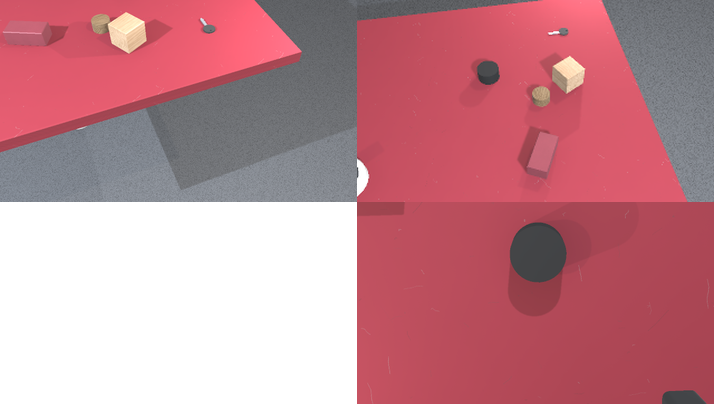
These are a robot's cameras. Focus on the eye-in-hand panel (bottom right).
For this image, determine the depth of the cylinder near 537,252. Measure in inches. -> 15.5 inches.
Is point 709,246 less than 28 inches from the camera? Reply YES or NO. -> YES.
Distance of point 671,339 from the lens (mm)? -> Maybe 447 millimetres.
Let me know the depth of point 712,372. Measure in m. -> About 0.457 metres from the camera.
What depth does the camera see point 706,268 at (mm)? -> Approximately 427 millimetres.
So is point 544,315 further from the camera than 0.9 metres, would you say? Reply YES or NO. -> NO.
